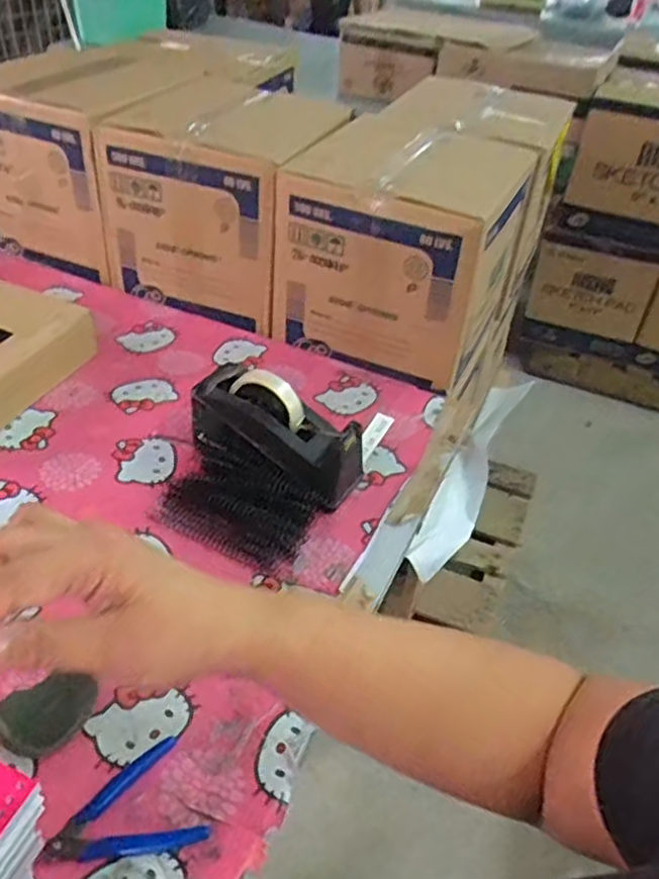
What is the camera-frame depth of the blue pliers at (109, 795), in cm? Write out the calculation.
Edge pixels: (42, 856), (177, 740)
True size parallel to the image plane ≈ 13.6 cm
Size in pixels = √((177 − 42)² + (856 − 740)²) = 178 px
Focal length ≈ 700 px
Depth = focal length × true size ÷ size in pixels = 700 × 13.6 ÷ 178 = 53.5 cm
